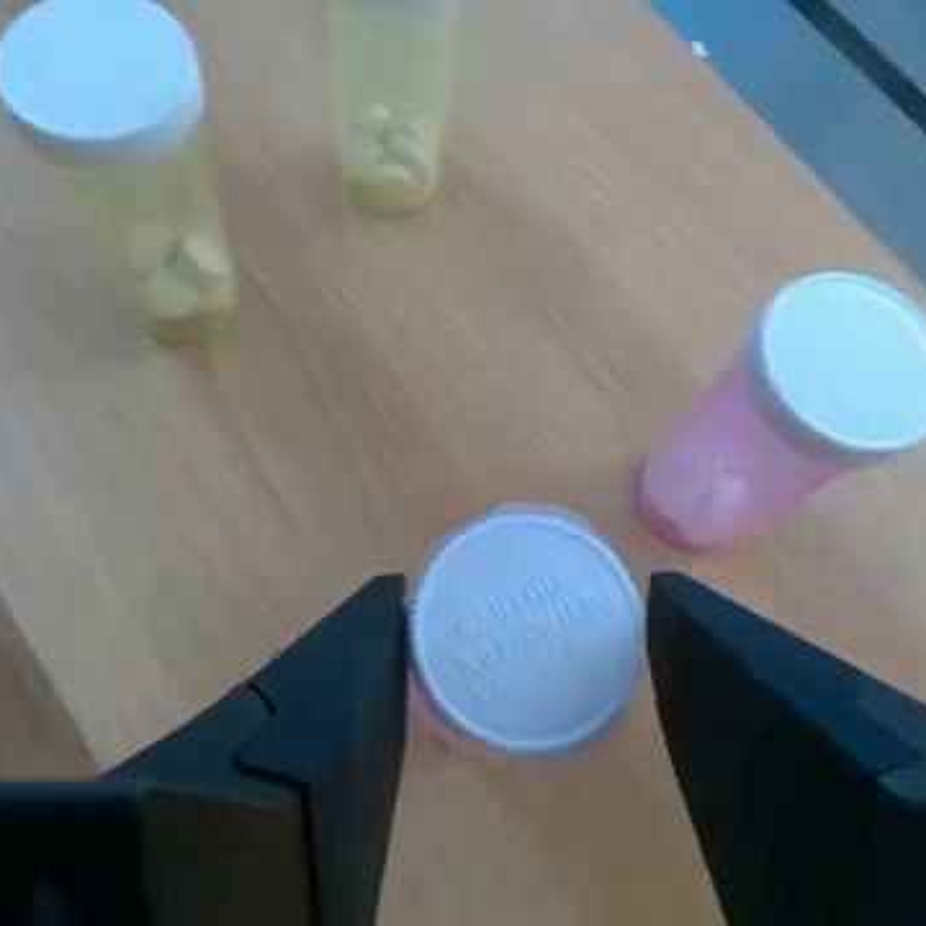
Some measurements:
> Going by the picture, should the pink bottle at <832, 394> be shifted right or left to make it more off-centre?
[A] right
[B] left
[A] right
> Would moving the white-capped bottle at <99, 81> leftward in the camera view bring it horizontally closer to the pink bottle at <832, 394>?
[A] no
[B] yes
[A] no
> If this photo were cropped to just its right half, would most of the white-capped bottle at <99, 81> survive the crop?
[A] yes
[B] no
[B] no
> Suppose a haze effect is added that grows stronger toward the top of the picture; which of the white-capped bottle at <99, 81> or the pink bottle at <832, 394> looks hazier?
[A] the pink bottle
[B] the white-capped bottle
[B] the white-capped bottle
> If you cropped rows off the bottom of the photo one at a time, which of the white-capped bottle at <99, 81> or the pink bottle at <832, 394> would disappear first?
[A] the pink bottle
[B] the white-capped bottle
[A] the pink bottle
